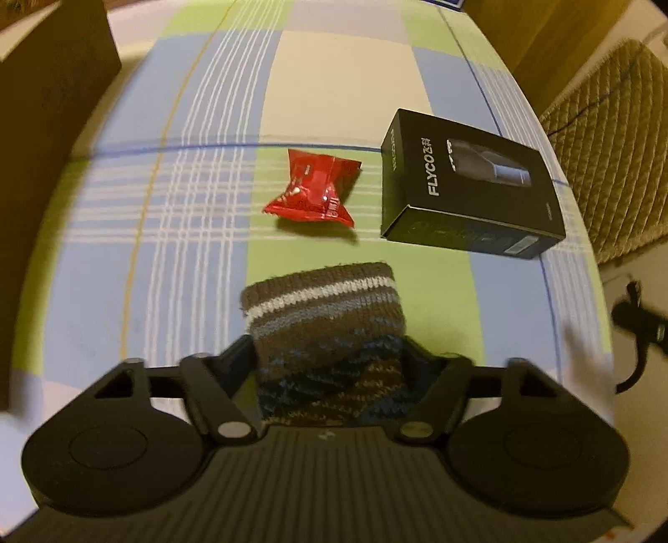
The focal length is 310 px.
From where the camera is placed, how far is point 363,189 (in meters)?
0.206

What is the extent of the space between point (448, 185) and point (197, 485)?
17.6 cm

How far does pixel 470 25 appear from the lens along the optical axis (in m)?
0.339

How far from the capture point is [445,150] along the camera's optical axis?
0.574ft

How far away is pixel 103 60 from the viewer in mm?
187

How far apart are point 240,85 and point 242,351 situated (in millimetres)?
219

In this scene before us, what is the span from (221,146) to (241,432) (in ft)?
0.645

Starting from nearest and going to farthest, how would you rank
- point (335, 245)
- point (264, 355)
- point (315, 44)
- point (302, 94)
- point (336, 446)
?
point (336, 446) → point (264, 355) → point (335, 245) → point (302, 94) → point (315, 44)

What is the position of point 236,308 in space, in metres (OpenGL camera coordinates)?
(-0.050, -0.024, -0.169)

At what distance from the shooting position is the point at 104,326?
0.499ft

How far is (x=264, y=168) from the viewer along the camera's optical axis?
0.663 feet

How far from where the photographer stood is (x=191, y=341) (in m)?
0.159

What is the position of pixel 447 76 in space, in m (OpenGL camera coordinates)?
(0.129, 0.202, -0.270)

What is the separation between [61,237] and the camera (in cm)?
16.5

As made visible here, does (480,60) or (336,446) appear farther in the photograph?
(480,60)

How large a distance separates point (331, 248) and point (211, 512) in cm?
16.1

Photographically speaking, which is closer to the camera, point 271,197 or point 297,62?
point 271,197

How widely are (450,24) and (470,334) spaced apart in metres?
0.428

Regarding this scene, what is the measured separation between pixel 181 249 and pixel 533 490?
0.195 m

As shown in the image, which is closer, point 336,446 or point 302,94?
point 336,446

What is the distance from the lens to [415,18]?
0.313 m

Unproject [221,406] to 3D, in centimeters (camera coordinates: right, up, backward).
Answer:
(-2.7, -3.6, -7.1)

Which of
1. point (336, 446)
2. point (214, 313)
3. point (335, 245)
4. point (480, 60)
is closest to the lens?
point (336, 446)
